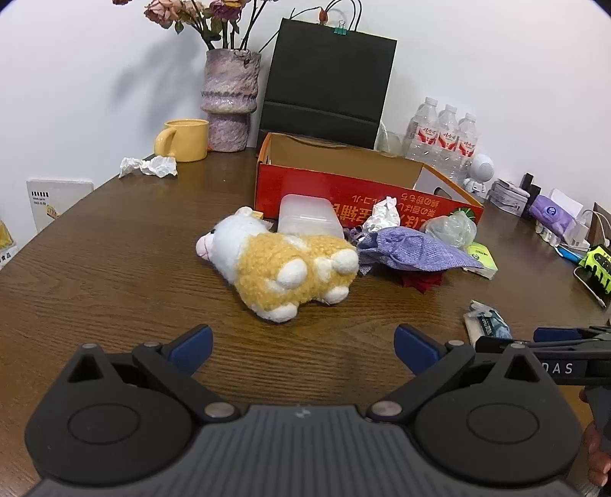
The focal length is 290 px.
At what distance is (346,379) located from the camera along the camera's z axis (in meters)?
0.19

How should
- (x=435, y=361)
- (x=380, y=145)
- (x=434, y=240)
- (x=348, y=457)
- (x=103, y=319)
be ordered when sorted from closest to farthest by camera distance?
(x=348, y=457)
(x=435, y=361)
(x=103, y=319)
(x=434, y=240)
(x=380, y=145)

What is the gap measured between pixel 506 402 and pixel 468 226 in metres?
0.32

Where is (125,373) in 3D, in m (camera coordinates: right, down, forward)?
(-0.061, 0.040, 0.078)

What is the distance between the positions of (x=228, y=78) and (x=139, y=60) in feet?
1.12

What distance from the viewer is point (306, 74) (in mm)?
517

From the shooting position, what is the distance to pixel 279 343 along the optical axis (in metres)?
0.20

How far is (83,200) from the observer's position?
0.33m

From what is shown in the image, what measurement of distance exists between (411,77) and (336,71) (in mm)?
238

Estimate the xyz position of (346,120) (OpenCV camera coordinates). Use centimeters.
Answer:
(9.2, -29.5, 56.6)

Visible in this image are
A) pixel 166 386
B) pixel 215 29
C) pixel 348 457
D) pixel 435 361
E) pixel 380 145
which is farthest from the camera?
pixel 380 145

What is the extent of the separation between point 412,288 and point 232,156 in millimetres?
483

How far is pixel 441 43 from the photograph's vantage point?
1.743 feet

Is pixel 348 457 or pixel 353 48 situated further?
pixel 353 48

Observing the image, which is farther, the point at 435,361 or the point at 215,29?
the point at 215,29

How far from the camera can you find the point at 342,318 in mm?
237

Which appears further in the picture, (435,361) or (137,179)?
(137,179)

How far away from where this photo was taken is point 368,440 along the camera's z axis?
1.91 inches

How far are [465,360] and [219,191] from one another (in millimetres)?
407

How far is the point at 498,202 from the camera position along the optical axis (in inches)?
28.12

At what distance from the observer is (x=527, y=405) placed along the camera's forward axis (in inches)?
1.86

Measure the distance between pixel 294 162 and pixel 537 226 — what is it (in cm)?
69.4

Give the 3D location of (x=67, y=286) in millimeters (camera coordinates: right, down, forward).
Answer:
(-222, 28, 198)
